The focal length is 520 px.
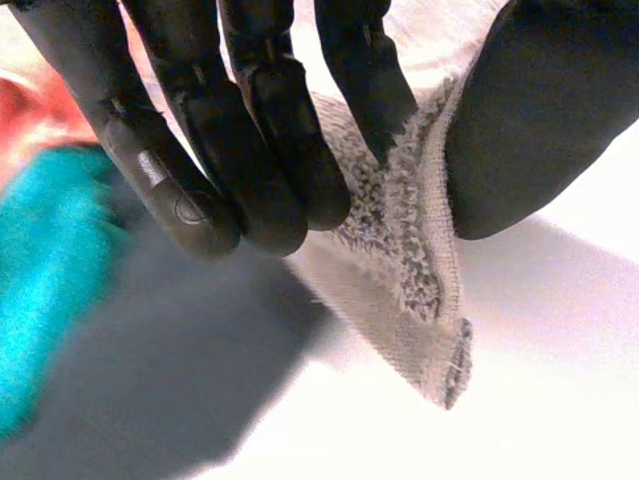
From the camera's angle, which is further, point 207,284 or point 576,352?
point 207,284

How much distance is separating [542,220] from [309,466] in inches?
4.63

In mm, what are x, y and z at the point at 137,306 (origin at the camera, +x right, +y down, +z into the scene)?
(-90, 33, 257)

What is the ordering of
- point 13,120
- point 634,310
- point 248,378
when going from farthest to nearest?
point 13,120 > point 248,378 > point 634,310

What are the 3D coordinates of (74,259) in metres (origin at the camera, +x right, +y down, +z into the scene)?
(-0.142, 0.011, 0.305)

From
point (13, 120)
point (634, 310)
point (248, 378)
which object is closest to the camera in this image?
point (634, 310)

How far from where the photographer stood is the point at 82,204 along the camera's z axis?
13.59 inches

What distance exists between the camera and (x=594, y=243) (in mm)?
166

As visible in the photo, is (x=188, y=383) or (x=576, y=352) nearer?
(x=576, y=352)

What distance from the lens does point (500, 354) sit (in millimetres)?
165

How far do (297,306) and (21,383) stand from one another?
161 mm

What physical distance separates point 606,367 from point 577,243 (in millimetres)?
42

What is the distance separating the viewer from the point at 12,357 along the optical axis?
27.5 centimetres

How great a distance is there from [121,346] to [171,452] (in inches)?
2.58

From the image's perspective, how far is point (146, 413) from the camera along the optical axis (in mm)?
223

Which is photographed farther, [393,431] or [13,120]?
[13,120]

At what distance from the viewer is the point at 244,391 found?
0.204m

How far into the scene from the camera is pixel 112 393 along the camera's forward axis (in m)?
0.238

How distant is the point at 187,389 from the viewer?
0.715 ft

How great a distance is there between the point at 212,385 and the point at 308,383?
1.78 inches

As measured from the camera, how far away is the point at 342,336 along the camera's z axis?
19.4 centimetres

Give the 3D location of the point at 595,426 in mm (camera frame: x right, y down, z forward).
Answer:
(79, 53, 143)
